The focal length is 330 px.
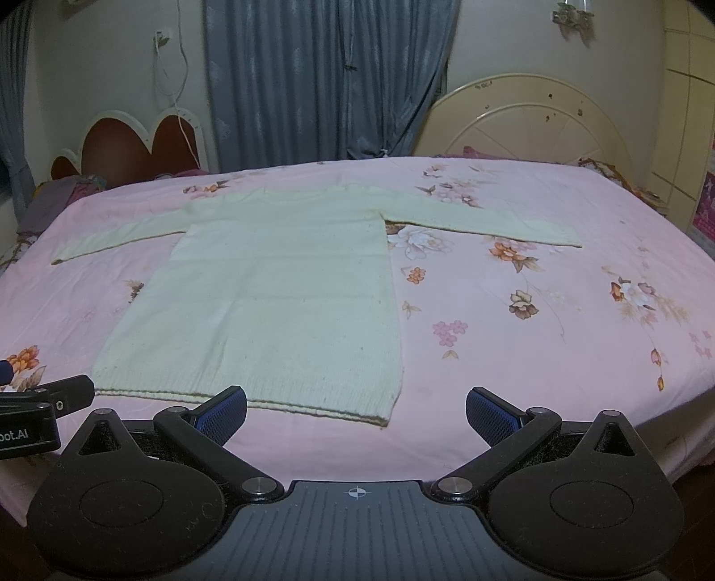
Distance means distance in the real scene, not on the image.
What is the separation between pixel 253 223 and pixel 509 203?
53.6 centimetres

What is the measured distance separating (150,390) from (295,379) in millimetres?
158

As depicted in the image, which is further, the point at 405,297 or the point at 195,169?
the point at 195,169

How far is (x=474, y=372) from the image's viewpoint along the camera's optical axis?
0.32m

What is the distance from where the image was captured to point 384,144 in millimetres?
1796

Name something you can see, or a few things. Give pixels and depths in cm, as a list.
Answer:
- sweater [268, 295]: 41.2 cm

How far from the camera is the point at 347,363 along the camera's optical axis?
0.33m

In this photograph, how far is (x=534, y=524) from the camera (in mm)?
43

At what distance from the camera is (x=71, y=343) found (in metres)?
0.34

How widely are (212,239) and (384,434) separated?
450 millimetres

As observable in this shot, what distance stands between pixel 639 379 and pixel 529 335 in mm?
160

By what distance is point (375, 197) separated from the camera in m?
0.66

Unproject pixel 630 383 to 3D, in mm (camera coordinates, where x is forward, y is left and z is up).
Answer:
(287, -319, -85)

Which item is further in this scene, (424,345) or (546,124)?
(546,124)

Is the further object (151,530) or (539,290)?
(539,290)

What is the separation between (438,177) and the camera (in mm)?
781

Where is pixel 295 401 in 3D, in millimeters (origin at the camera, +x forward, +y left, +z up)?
(290, 56, -82)

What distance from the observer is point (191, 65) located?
55.99 inches
